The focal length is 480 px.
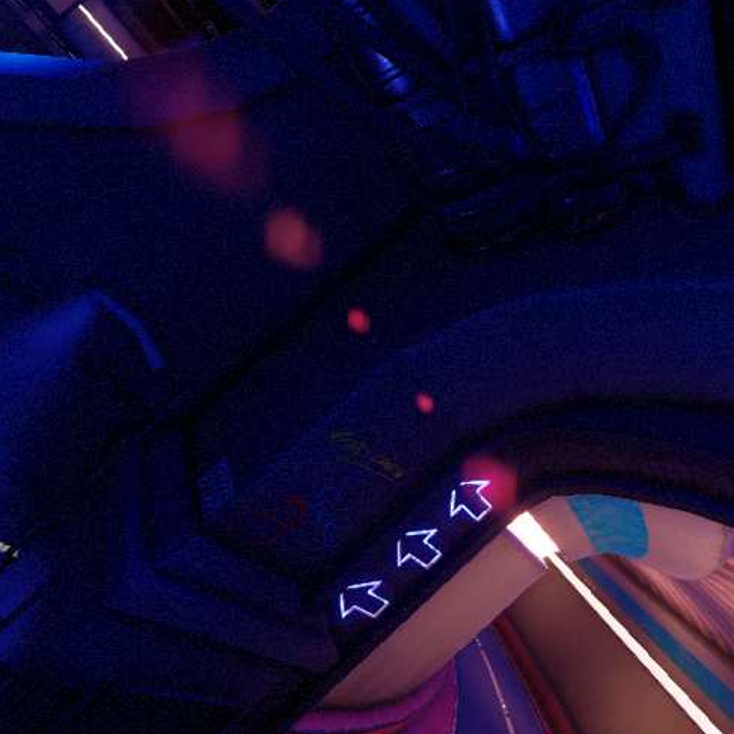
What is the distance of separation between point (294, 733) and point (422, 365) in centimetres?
921

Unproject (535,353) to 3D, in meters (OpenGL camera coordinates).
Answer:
(2.52, 0.20, -6.98)

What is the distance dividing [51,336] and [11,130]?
9.80ft

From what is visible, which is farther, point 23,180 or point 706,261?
point 23,180

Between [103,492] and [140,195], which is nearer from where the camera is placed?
[140,195]

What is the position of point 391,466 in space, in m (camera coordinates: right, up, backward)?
(0.44, -1.67, -8.11)

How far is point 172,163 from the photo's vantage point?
24.9ft

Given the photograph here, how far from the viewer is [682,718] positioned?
27.1 metres

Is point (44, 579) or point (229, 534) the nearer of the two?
point (229, 534)

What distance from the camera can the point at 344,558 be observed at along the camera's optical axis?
861 centimetres

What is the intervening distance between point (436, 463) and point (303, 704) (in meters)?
5.80

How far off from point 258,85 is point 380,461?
6.06 m

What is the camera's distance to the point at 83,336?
8225 millimetres

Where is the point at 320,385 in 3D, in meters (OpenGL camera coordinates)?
(-0.71, -0.28, -7.69)

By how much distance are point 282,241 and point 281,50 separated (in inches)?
165

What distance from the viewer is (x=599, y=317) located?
600 cm

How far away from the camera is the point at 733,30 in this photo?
4.15m

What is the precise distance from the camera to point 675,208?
5642 mm

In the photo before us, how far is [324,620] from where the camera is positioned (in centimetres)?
883

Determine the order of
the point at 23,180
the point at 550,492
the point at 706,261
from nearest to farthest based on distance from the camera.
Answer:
the point at 706,261 → the point at 23,180 → the point at 550,492

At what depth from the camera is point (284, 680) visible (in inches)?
375

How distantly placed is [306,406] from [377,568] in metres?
3.76

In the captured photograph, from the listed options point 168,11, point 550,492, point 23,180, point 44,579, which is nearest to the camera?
point 23,180
